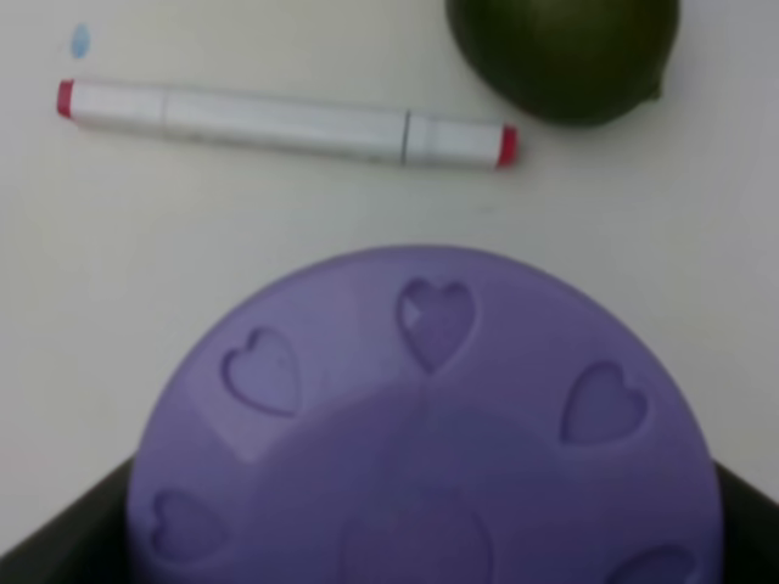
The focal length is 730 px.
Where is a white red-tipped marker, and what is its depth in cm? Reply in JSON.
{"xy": [281, 122], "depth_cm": 24.3}
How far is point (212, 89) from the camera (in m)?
0.256
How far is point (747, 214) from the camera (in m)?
0.256
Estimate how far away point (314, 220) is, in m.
0.256
